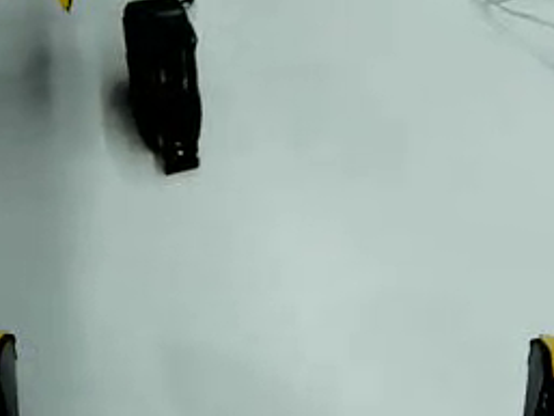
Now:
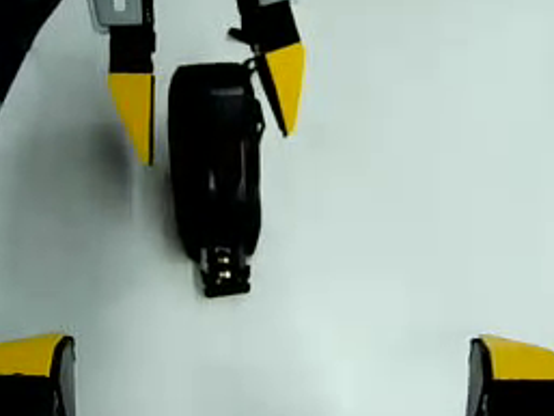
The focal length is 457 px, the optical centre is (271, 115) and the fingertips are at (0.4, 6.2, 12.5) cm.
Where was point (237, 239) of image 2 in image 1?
[187, 126]
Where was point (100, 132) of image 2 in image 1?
[62, 73]
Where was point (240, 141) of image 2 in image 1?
[181, 49]
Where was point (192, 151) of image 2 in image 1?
[146, 62]
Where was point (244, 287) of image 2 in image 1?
[195, 162]
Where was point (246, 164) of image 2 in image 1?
[187, 66]
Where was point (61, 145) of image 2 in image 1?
[31, 87]
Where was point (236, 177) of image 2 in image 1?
[180, 74]
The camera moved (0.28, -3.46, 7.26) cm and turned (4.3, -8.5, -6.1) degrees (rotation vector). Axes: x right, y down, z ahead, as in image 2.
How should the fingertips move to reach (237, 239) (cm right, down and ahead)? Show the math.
Same point in image 1: (187, 126)
Lens distortion: small
With the camera's turn undone = (187, 126) rotated by (-4.3, 8.5, 6.1) degrees = (253, 155)
Shift in y = 155 - 239 = -84 px
Pixels from centre = 155 - 115 = 40 px
Depth = (focal length * move down - pixels from centre * move ahead) / shift = (457 * (-3.46) - 40 * 7.26) / (-84) = (-1581.22 - 290.4) / (-84) = -1871.62 / (-84) = 22.3 cm
Right of the camera: about -1.7 cm
Down from the camera: about 6.2 cm
From the fingertips = (right, down, depth) - fingertips = (-1.7, 6.2, 22.3) - (0.4, 6.2, 12.5) = (-2.1, 0.0, 9.8) cm
Between the fingers? no
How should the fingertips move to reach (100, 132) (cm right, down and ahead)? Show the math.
Same point in image 1: (62, 73)
Lens distortion: too large to triangulate
Estimated depth: about 31.7 cm
Right of the camera: about -12.5 cm
Down from the camera: about 1.2 cm
From the fingertips = (right, down, depth) - fingertips = (-12.5, 1.2, 31.7) - (0.4, 6.2, 12.5) = (-12.9, -5.0, 19.2) cm
Between the fingers? no
